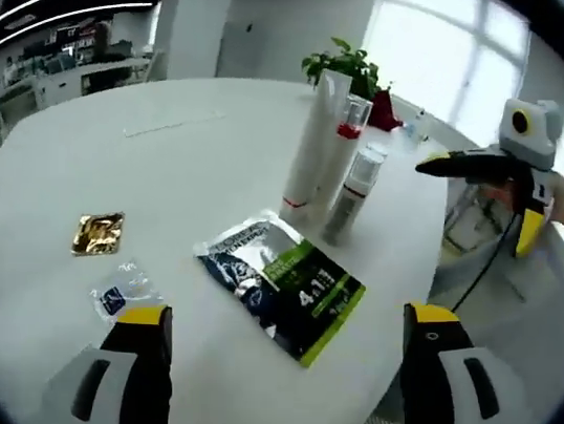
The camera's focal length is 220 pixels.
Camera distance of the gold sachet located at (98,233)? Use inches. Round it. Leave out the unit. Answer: 8
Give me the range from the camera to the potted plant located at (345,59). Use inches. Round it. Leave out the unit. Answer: 30
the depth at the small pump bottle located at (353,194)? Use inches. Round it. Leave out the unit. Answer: 9
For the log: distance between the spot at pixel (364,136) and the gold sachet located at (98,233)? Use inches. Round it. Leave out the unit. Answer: 31
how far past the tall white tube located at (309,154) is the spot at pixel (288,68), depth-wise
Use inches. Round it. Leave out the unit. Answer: 89
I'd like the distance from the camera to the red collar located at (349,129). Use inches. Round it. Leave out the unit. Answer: 9
